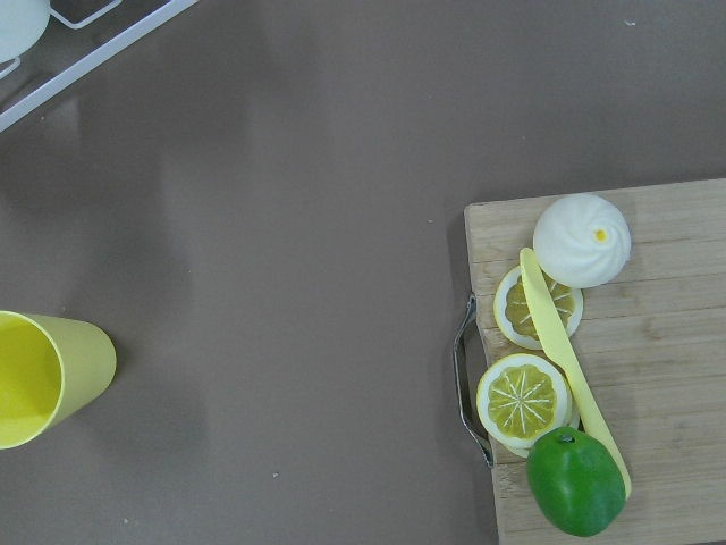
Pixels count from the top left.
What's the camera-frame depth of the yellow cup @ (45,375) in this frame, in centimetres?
About 36.4 cm from the camera.
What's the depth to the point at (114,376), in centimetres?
36.5 cm or so.
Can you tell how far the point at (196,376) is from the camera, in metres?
It's 0.364 m away.
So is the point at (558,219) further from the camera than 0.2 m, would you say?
Yes
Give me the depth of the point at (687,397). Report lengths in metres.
The point at (687,397) sits about 0.348 m away.
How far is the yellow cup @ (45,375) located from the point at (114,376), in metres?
About 0.047 m apart.
